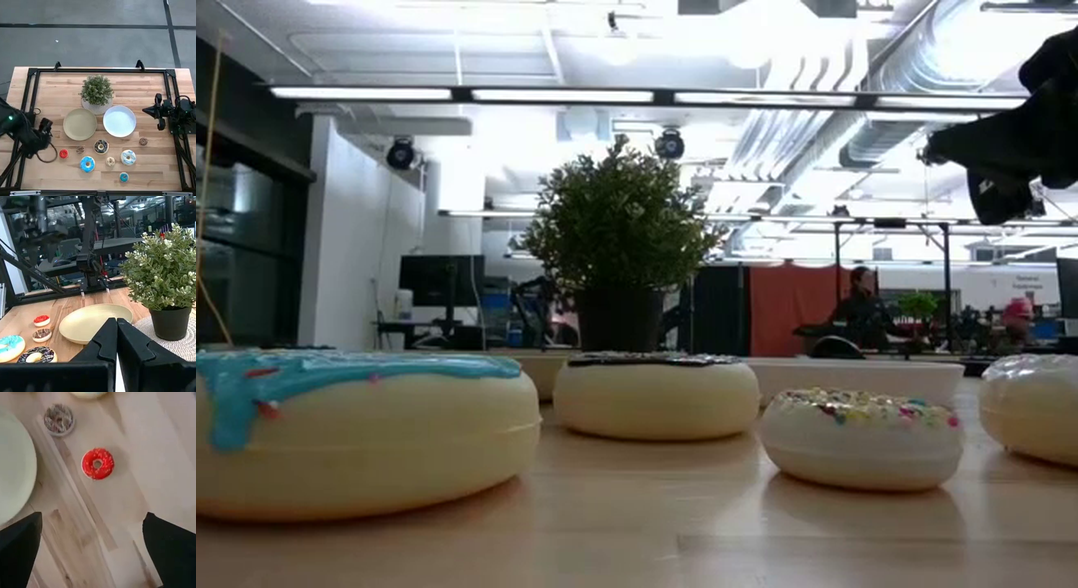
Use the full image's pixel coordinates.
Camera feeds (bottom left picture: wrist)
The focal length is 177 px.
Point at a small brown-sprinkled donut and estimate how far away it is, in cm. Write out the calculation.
Location: (59, 418)
Edges: (51, 405), (66, 434)
Span in pixels = √((66 - 51)² + (434 - 405)²) = 33 px
True span ≈ 5.4 cm
Depth = focal length × true span / span in pixels = 177 × 5.4 / 33 = 29.0 cm
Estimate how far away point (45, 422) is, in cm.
29.4
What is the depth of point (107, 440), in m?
0.288
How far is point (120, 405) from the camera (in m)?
0.285
